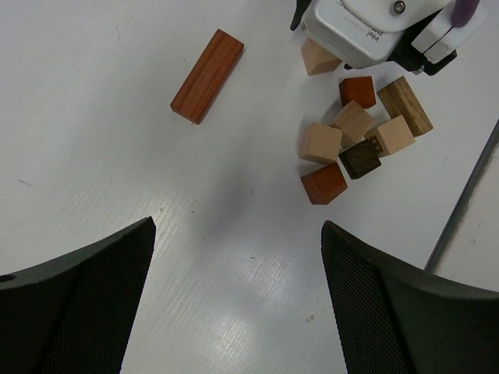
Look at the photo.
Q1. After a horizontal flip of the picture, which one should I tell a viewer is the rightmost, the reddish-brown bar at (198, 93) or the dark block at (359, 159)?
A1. The reddish-brown bar.

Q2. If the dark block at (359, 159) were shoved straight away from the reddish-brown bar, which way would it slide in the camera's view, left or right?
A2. Right.

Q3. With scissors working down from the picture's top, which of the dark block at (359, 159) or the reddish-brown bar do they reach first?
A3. The reddish-brown bar.

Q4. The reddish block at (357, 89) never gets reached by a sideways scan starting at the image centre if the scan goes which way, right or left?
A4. Left.

